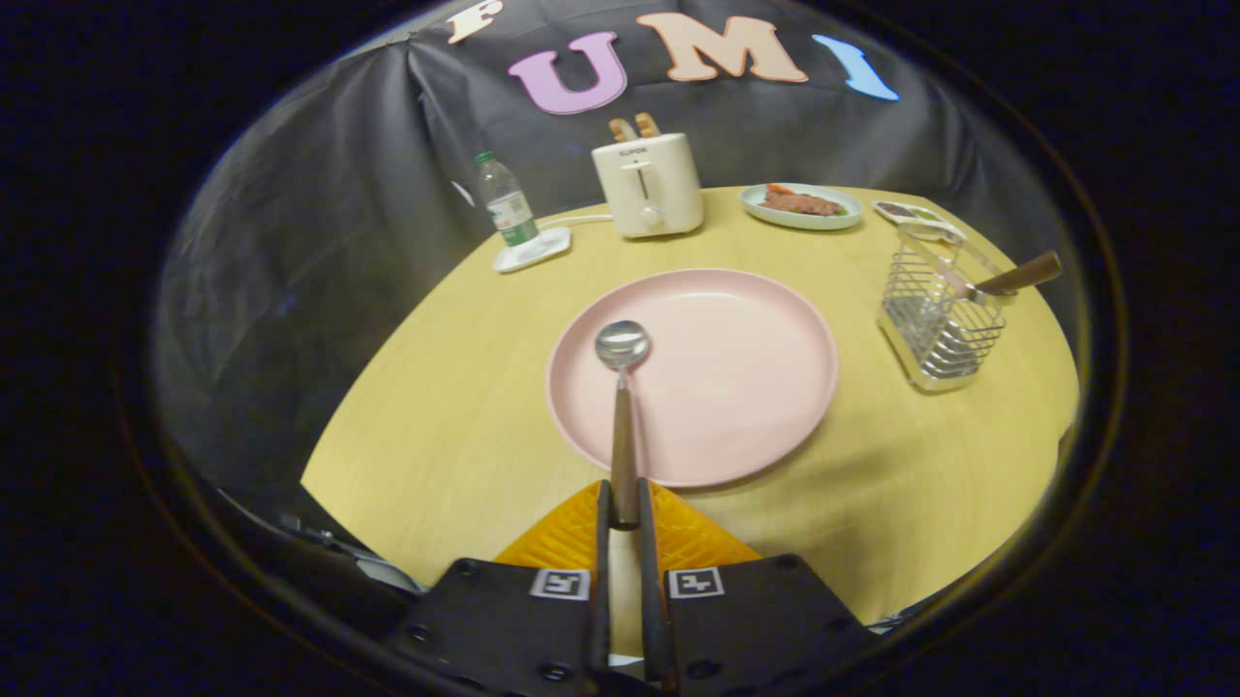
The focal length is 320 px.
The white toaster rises 17.6cm from the table.
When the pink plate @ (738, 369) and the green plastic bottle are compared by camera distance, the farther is the green plastic bottle.
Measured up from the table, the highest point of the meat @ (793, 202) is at 7.2cm.
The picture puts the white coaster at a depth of 53.6cm.
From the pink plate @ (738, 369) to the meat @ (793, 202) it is 34.4cm.
